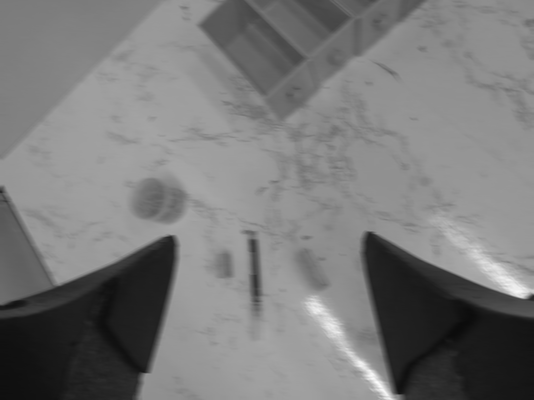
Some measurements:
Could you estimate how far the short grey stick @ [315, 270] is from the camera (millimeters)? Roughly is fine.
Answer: 404 millimetres
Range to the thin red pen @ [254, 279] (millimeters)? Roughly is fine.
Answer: 429 millimetres
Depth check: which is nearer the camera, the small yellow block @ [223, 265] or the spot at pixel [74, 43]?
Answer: the small yellow block @ [223, 265]
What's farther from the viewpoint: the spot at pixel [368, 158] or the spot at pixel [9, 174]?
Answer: the spot at pixel [9, 174]
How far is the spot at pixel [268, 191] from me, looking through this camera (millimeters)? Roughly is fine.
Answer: 457 millimetres
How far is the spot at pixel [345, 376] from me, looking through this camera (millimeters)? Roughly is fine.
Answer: 388 millimetres
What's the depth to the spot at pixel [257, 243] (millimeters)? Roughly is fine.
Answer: 447 millimetres
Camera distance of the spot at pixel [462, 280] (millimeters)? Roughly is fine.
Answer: 91 millimetres
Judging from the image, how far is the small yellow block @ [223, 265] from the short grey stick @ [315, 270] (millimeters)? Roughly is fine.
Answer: 122 millimetres
